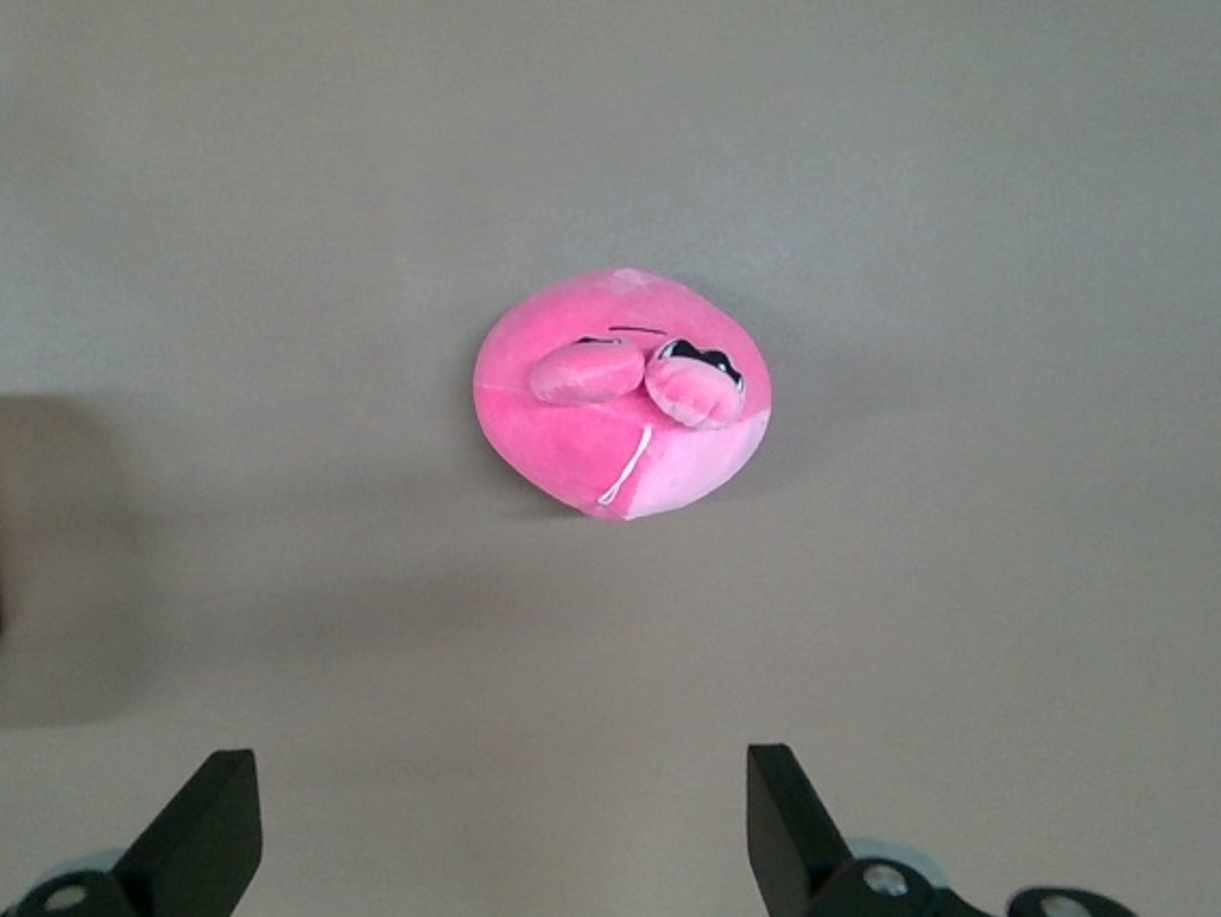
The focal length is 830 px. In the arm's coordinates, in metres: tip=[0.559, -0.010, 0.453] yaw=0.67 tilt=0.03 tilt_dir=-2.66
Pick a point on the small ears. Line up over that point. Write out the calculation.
Small ears: pixel (585, 373)
Going straight down, the gripper lands at: (554, 491)
Offset right in the picture ≈ 0.020 m
Offset up in the picture ≈ 0.073 m
Picture right, in the arm's axes = (cos(yaw), sin(yaw)) = (cos(0.67), sin(0.67)) = (0.784, 0.621)
Picture up, in the arm's axes = (-sin(yaw), cos(yaw)) = (-0.621, 0.784)
Move = offset right × picture right + offset up × picture up = 0.020 × (0.784, 0.621) + 0.073 × (-0.621, 0.784) = (-0.030, 0.070) m
Target = tip + move = (0.559, -0.010) + (-0.030, 0.070) = (0.529, 0.060) m
Distance to move = √((-0.030)² + 0.070²) = 0.076 m
Lined up before moving (within 0.02 m)? 0.076 ≥ 0.02, so no
